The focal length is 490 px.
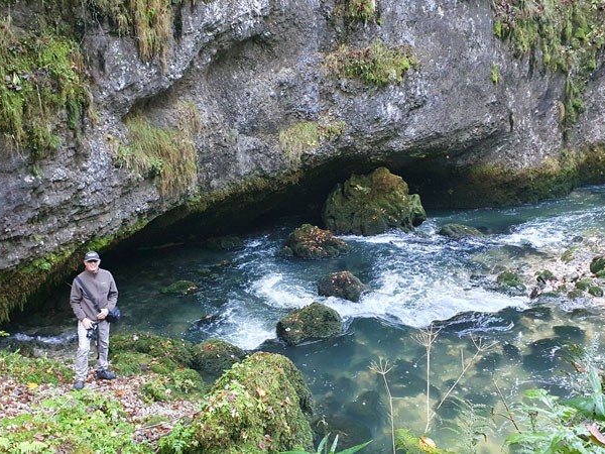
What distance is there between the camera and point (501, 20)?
628 inches

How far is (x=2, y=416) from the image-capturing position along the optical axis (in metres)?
4.77

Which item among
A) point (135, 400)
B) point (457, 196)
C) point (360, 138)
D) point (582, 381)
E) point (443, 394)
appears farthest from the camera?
point (457, 196)

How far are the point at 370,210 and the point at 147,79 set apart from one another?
28.3 feet

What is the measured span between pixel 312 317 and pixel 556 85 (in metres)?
14.9

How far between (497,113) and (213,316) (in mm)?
12192

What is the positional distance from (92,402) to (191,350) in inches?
135

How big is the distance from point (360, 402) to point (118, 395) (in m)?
3.61

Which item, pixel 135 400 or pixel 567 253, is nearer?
pixel 135 400

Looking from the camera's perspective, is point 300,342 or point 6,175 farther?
point 300,342

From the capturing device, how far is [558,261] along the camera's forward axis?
1264 cm

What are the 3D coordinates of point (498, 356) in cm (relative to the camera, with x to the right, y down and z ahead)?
(342, 226, 846)

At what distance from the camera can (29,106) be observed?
25.7 feet

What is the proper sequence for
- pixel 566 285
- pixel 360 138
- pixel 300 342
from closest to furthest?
pixel 300 342 → pixel 566 285 → pixel 360 138

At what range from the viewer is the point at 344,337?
954 cm

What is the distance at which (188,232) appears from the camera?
49.1 feet

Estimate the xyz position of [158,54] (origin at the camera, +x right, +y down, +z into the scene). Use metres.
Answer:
(-2.89, -3.47, 9.92)

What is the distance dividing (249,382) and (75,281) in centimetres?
259

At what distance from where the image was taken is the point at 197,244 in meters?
15.2

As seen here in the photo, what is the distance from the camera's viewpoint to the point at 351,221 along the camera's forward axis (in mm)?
16204

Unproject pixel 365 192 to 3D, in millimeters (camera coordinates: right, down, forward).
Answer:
(2135, -1177, 16506)

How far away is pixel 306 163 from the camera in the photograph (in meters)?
14.2

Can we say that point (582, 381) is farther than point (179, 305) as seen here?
No
